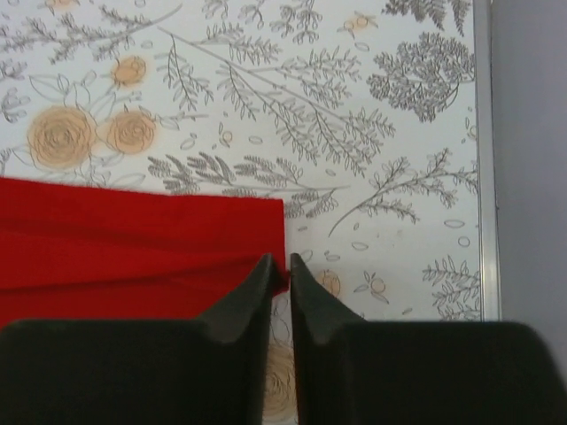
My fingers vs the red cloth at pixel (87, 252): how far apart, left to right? 10.2 cm left
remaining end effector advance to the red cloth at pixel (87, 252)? 2.0 cm
